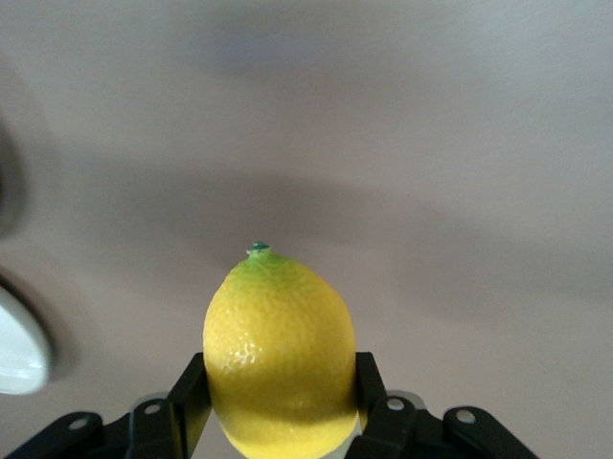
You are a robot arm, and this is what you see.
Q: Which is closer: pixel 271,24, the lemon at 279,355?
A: It looks like the lemon at 279,355 is nearer.
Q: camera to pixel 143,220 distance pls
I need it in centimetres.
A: About 29.1 cm.
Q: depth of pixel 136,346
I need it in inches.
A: Estimated at 15.0 in.
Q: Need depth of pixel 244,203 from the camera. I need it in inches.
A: Close to 10.3 in.
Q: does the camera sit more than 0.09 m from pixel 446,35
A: Yes
